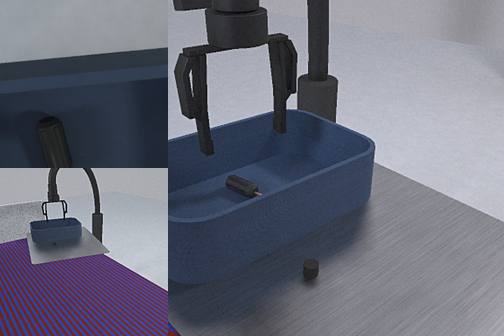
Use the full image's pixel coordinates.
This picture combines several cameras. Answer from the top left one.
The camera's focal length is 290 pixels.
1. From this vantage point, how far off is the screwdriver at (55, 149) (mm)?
213 mm.
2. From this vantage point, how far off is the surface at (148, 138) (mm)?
239 mm.
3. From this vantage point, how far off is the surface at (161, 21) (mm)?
927 mm.
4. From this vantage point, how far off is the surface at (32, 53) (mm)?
908 mm.
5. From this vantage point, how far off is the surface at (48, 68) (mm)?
178 mm.
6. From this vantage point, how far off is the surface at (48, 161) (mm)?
217 mm.
